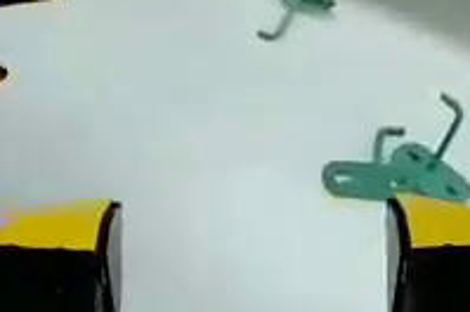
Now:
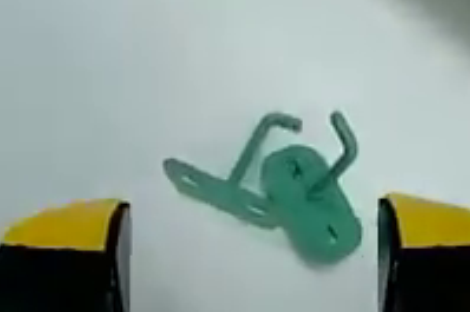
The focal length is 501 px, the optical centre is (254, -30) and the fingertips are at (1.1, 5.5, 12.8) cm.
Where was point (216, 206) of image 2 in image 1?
[361, 198]
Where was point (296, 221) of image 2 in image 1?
[425, 185]
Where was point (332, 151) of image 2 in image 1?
[438, 134]
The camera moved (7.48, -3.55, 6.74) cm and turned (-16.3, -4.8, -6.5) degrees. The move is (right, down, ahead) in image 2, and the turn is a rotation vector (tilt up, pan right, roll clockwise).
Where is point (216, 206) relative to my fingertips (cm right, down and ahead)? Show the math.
Match in image 1: (361, 198)
Lens distortion: too large to triangulate
Estimated depth ≈ 16.4 cm
Right of the camera ≈ -1.4 cm
Down from the camera ≈ 8.4 cm
Offset = (right, down, depth) − fingertips = (-1.4, 8.4, 16.4) − (1.1, 5.5, 12.8) = (-2.5, 2.9, 3.6) cm
Between the fingers? no
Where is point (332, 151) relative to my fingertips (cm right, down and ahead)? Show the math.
Match in image 1: (438, 134)
Lens distortion: too large to triangulate
Estimated depth ≈ 17.2 cm
Right of the camera ≈ 2.9 cm
Down from the camera ≈ 6.6 cm
Offset = (right, down, depth) − fingertips = (2.9, 6.6, 17.2) − (1.1, 5.5, 12.8) = (1.8, 1.1, 4.4) cm
Between the fingers? no
